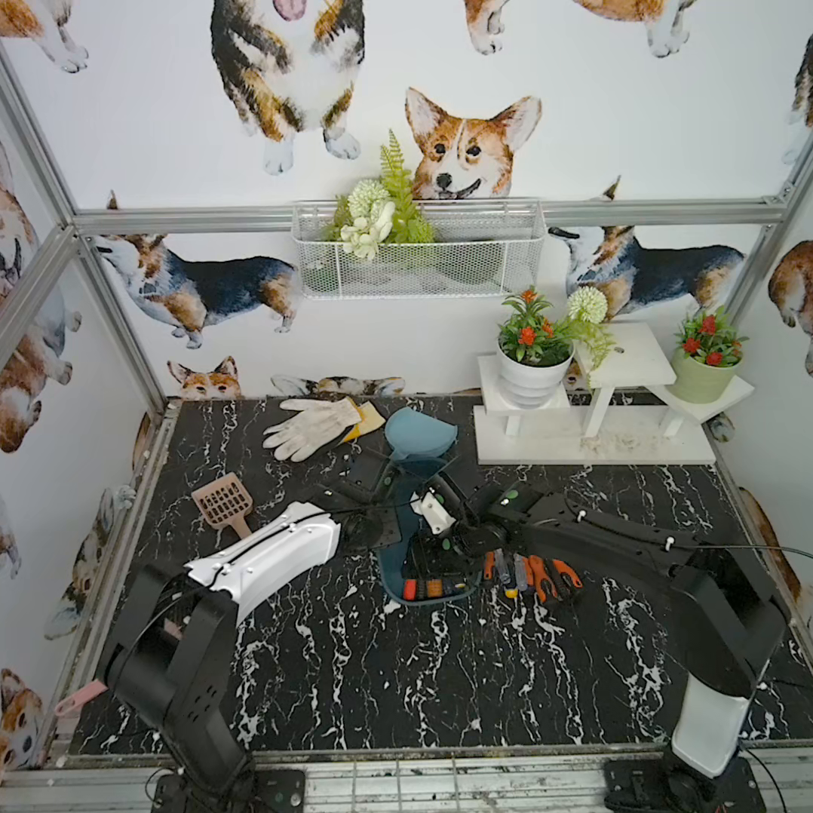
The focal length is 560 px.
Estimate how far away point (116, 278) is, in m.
1.04
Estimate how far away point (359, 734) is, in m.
0.81
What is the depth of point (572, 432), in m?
1.15
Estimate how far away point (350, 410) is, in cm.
119.1
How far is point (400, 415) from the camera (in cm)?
120.0
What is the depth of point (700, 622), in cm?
47.8
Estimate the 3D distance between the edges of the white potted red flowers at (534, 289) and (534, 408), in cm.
20.3
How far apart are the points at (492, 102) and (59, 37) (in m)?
0.60
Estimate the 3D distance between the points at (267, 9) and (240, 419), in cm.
71.4
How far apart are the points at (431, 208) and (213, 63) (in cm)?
37.5
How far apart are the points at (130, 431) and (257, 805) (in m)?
0.78
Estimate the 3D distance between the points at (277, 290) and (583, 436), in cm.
66.9
